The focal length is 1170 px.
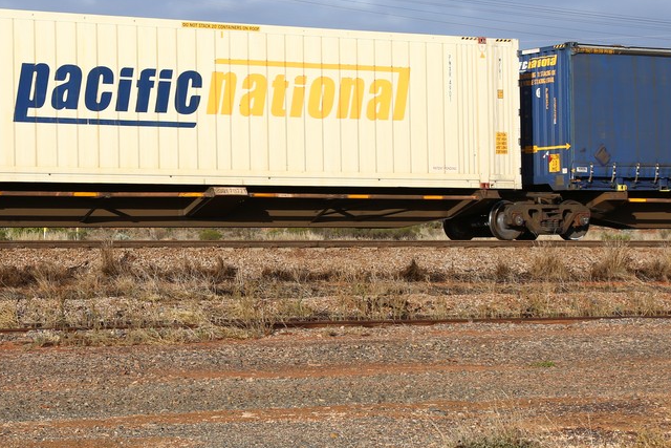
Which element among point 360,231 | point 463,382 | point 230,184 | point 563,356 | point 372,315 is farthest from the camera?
point 360,231

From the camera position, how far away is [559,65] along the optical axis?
74.0 ft

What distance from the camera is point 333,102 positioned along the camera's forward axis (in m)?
20.0

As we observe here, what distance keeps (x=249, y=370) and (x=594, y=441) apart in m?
4.19

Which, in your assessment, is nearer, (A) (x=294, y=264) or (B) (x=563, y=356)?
(B) (x=563, y=356)

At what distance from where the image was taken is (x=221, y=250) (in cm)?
2085

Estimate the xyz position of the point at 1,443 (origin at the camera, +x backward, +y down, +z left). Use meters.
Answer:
(-7.27, 1.39, 2.11)

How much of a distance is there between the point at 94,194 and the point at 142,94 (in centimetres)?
176

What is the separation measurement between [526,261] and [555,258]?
48cm

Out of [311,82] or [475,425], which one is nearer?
[475,425]

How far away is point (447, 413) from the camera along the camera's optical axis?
29.1 feet

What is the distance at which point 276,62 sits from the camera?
64.1 ft

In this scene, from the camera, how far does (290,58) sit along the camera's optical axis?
19637mm

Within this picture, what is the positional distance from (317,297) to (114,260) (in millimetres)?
3675

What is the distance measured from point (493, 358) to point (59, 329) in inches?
193

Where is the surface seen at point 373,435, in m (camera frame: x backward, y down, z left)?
(-7.91, 1.41, -0.25)

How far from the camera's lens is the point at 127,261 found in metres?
19.3

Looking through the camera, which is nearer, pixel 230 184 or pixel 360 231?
pixel 230 184

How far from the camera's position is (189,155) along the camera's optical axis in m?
18.9

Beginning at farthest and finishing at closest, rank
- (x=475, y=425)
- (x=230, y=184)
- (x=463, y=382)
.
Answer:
(x=230, y=184) → (x=463, y=382) → (x=475, y=425)

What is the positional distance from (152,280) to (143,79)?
3.24 meters

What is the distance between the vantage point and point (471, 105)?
2145 centimetres

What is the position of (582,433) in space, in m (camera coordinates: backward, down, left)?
(-8.02, 1.39, -1.63)
